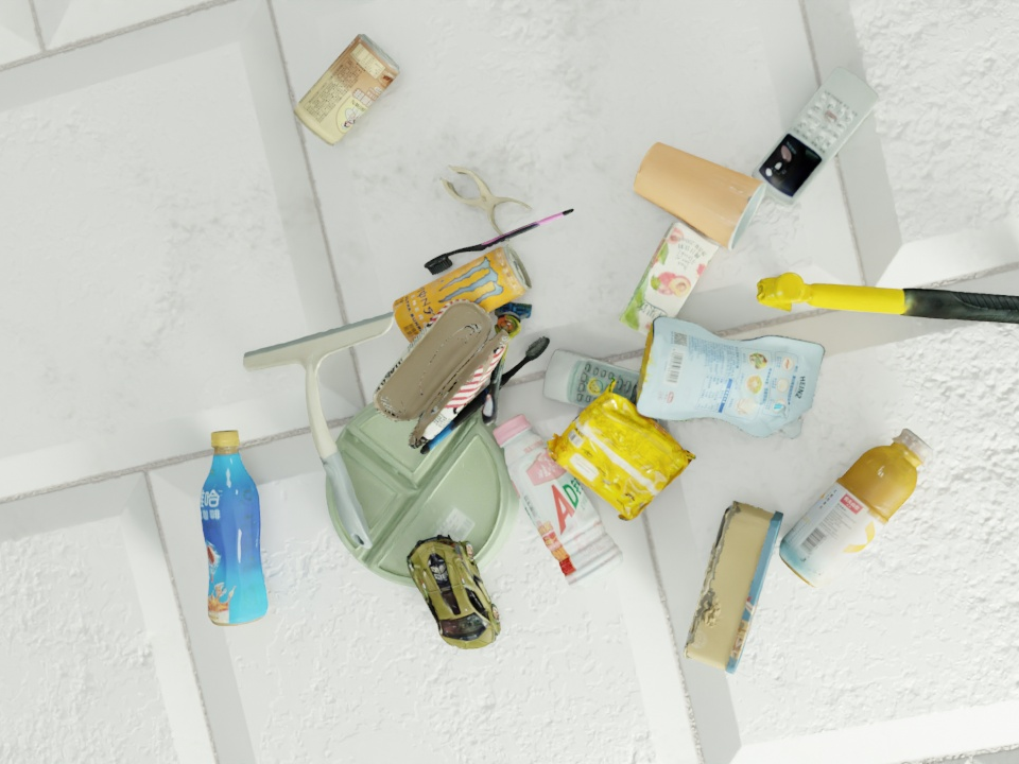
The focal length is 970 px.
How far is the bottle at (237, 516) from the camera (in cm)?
111.3
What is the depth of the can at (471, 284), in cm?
106.4
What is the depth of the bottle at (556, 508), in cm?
106.2
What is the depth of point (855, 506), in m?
0.981
